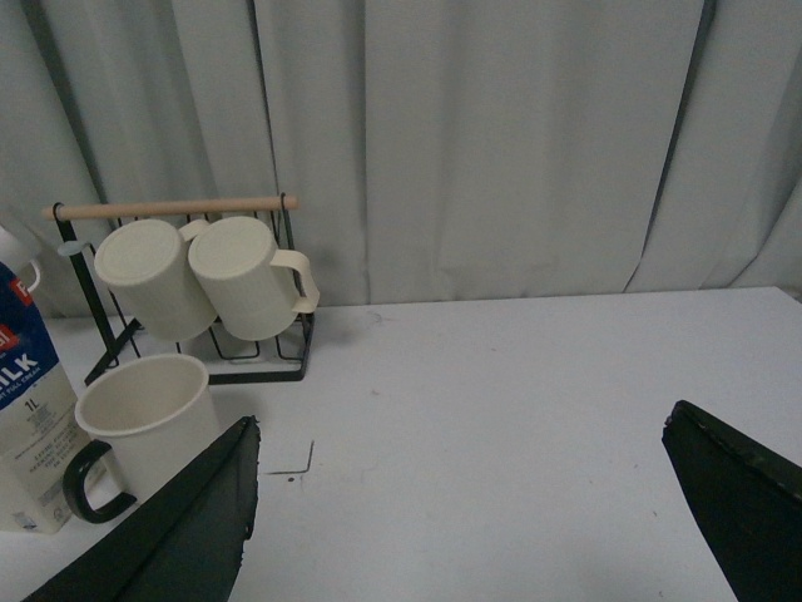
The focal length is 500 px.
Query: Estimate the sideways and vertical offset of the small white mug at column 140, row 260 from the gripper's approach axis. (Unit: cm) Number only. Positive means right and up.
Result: [-23.3, -10.9]
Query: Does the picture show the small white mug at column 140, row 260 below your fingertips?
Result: no
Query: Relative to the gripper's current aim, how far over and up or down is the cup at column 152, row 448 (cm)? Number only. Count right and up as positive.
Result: [-18.8, -19.7]
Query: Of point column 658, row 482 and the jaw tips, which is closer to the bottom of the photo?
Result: point column 658, row 482
